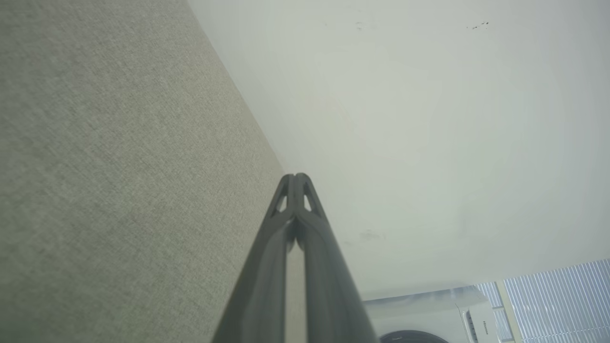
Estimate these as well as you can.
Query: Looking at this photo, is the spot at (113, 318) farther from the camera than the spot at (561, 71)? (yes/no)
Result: No.
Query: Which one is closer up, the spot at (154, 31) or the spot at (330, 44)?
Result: The spot at (154, 31).
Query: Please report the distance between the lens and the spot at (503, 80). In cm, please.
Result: ~53.6 cm.
